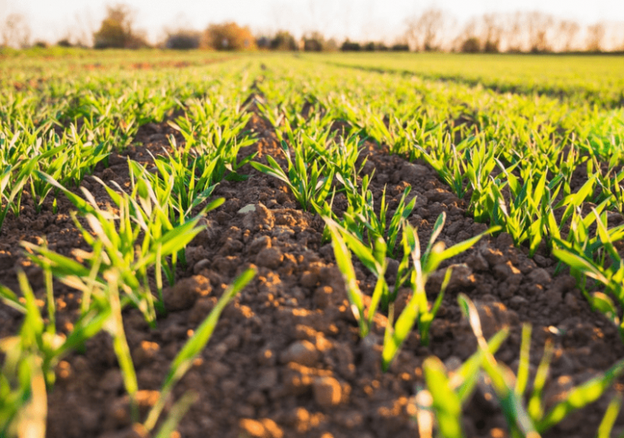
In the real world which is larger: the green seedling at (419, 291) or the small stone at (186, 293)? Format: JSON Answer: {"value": "green seedling"}
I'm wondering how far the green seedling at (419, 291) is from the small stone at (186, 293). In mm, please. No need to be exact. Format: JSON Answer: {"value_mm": 188}
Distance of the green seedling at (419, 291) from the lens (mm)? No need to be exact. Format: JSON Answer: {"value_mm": 316}
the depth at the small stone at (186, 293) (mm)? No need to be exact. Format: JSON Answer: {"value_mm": 394}
